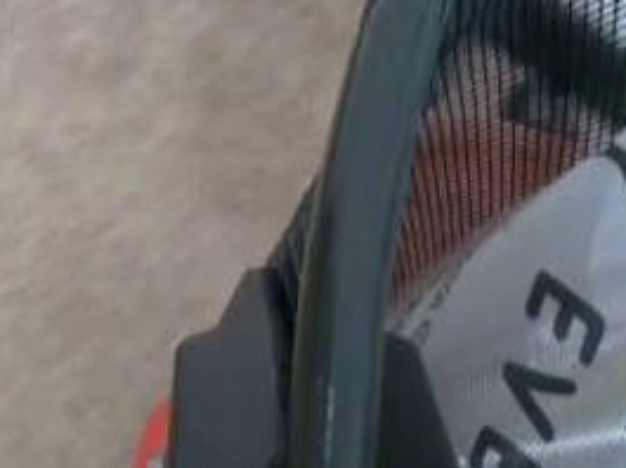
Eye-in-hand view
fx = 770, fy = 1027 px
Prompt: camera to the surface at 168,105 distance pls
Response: approx. 41.9 cm

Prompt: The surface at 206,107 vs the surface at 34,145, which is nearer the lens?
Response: the surface at 34,145

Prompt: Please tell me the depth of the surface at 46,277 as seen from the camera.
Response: approx. 36.1 cm

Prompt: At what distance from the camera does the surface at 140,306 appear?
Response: approx. 38.2 cm

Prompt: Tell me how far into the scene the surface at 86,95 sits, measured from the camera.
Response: approx. 39.5 cm

